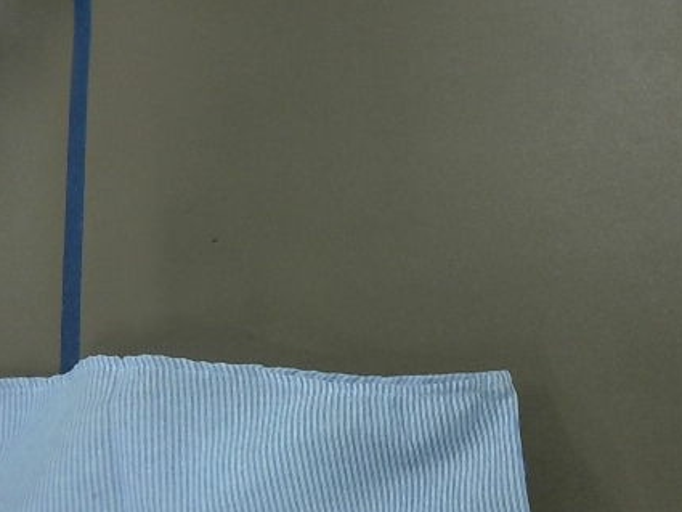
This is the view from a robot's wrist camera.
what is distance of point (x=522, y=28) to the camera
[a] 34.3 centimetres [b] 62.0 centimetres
a
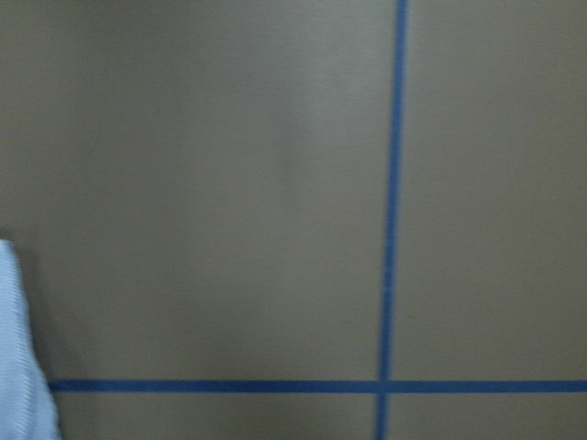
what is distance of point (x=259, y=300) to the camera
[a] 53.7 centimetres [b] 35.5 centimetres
b
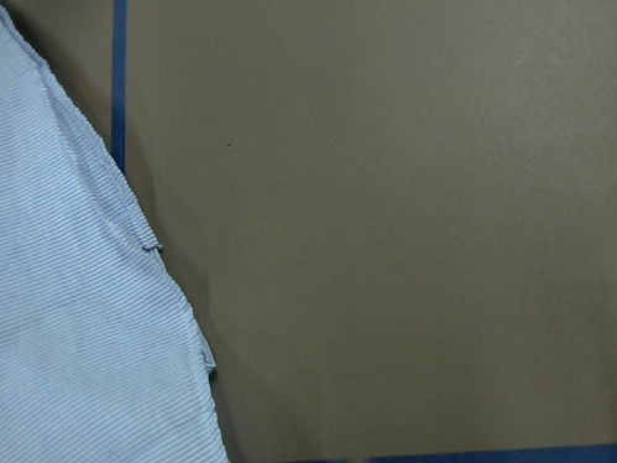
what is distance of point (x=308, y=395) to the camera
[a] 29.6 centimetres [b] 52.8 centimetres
a
